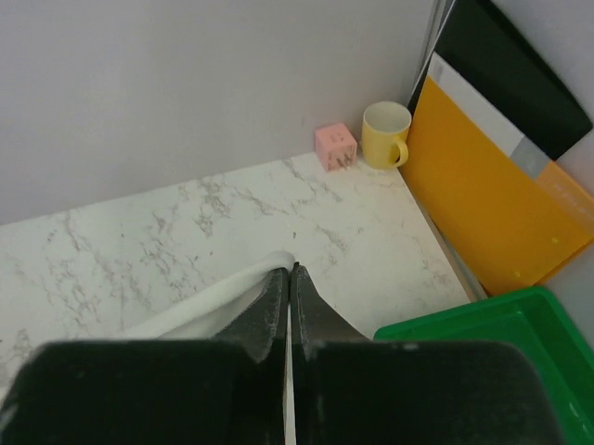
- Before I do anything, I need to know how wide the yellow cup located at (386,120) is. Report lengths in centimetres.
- About 7.3 cm, judging by the image.
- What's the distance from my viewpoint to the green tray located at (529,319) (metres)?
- Estimated at 0.505 m.
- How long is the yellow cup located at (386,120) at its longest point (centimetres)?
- Around 11.7 cm, longest side.
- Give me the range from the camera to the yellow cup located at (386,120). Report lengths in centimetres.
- Estimated at 64.1 cm.
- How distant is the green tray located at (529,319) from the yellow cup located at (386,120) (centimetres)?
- Roughly 38.5 cm in a straight line.
